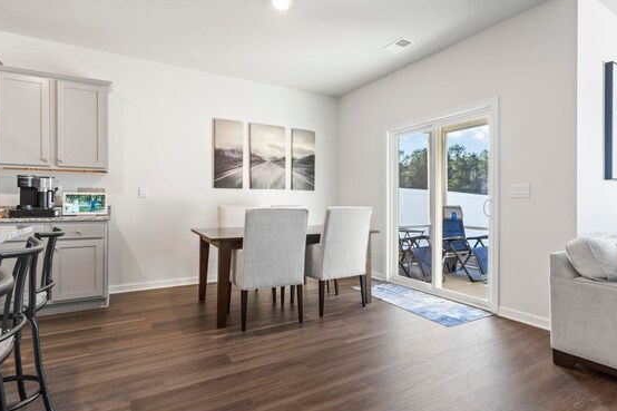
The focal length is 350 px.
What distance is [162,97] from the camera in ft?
14.0

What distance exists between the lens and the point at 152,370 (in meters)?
2.21

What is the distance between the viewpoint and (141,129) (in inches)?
164

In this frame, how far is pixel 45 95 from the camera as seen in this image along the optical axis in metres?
3.48

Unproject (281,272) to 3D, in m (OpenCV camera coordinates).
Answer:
(-0.22, 0.55, 2.97)

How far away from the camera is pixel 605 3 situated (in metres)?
2.79

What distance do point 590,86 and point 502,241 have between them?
4.62 ft

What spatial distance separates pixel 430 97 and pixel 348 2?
1480 millimetres

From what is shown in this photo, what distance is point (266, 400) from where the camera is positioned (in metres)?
1.87

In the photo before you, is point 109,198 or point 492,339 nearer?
point 492,339

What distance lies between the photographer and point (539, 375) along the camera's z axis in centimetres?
205

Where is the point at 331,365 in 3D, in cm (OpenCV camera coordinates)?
(15, 101, 224)

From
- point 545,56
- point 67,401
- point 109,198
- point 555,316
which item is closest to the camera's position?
point 67,401

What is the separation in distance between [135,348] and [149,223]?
1.96 m

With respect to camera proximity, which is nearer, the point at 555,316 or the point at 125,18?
the point at 555,316

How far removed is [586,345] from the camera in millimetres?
2050

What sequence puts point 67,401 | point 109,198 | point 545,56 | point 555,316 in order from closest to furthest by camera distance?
point 67,401 → point 555,316 → point 545,56 → point 109,198

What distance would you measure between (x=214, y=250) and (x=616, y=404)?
13.0 feet

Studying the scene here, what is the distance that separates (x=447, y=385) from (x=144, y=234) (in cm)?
354

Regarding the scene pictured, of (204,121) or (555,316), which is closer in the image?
(555,316)

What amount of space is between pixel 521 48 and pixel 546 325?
2.32 metres

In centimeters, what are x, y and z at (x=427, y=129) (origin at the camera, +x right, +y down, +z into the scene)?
(137, -87, 401)

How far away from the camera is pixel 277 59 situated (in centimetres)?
407
